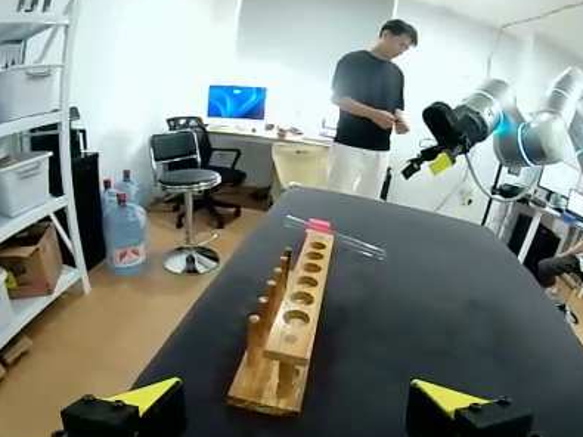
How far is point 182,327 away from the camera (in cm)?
33.9

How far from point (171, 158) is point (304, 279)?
164.9cm

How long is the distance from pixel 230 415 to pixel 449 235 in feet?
2.465

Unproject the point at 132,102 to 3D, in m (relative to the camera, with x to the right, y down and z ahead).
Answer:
(-1.243, -0.968, 2.126)

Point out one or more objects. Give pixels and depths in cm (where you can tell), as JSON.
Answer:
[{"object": "wooden rack", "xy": [295, 310], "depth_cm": 26.3}, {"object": "test tube", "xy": [340, 236]}]

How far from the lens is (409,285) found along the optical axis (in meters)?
0.497

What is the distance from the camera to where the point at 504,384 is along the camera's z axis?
28.4 cm

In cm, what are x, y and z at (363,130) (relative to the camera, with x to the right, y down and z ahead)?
(40.4, -50.9, 169.4)

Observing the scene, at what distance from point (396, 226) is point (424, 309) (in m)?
0.363

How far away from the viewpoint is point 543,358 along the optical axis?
0.331m

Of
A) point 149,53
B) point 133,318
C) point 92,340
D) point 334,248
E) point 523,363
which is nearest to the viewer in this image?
point 523,363

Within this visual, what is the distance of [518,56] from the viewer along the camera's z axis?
7.236 ft

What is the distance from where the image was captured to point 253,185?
3120mm

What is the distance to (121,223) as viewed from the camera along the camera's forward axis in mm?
1582

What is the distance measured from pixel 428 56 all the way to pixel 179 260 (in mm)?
2768

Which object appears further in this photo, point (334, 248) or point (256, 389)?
point (334, 248)

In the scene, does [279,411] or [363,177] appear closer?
[279,411]

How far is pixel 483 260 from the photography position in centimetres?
65.2
